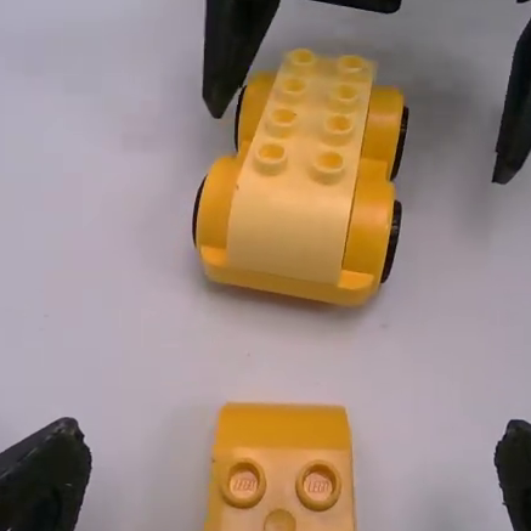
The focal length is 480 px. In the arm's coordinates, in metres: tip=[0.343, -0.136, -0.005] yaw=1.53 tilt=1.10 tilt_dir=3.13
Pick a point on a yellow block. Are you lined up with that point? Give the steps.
Yellow block: at (281, 485)
Spot straight below the gripper: (292, 464)
Offset right in the picture ~ -0.002 m
Offset up in the picture ~ -0.004 m
Picture right, in the arm's axes = (cos(yaw), sin(yaw)) = (cos(1.53), sin(1.53)) = (0.041, 0.999)
Picture up, in the arm's axes = (-sin(yaw), cos(yaw)) = (-0.999, 0.041)
Move = offset right * picture right + offset up * picture up = -0.002 * (0.041, 0.999) + (-0.004) * (-0.999, 0.041) = (0.004, -0.002) m
Goal = tip + move = (0.343, -0.136) + (0.004, -0.002) = (0.347, -0.138) m
Distance to move = sqrt(0.004**2 + (-0.002)**2) = 0.004 m
Lined up (within 0.02 m)? 0.004 < 0.02, so yes
